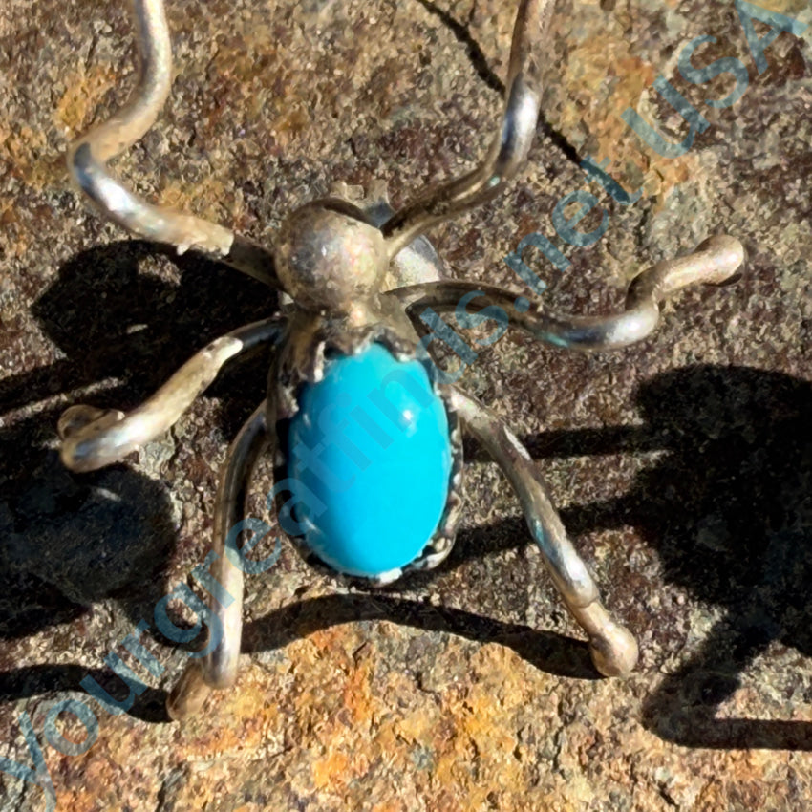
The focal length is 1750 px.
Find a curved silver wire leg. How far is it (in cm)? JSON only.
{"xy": [589, 329], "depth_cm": 7.6}
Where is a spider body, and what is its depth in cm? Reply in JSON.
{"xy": [358, 407], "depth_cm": 7.5}
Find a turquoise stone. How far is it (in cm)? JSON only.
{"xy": [370, 462], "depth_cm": 7.5}
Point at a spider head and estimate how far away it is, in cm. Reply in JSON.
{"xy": [331, 257], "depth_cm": 7.4}
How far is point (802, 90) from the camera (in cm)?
8.4
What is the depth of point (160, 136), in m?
0.087
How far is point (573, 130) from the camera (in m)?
0.085
